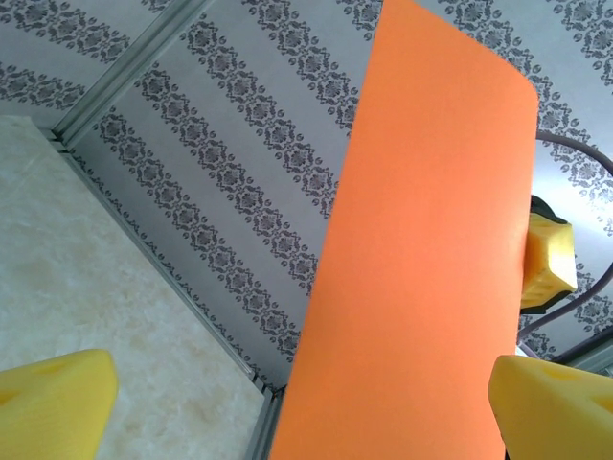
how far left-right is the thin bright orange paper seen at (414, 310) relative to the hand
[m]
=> 0.038 meters to the right
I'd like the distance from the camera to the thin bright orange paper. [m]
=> 0.128 meters
